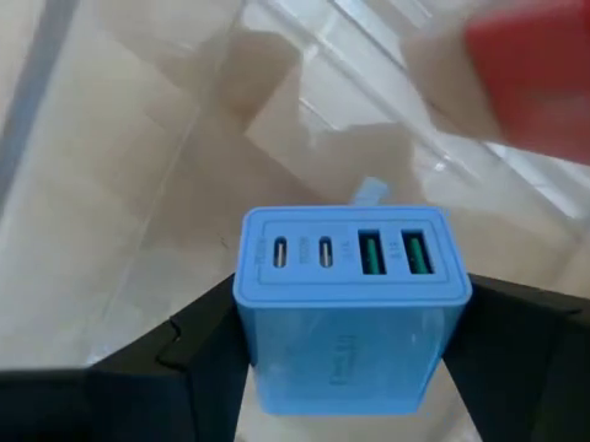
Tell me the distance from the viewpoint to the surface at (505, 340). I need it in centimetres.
Approx. 6.8 cm
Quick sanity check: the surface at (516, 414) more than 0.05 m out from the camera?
Yep
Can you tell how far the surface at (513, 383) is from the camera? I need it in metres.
Approx. 0.067 m
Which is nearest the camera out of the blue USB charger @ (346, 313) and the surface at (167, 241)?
The blue USB charger @ (346, 313)
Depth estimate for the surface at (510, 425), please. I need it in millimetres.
Approx. 69 mm
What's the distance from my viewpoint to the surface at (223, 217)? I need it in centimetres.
Approx. 13.0 cm
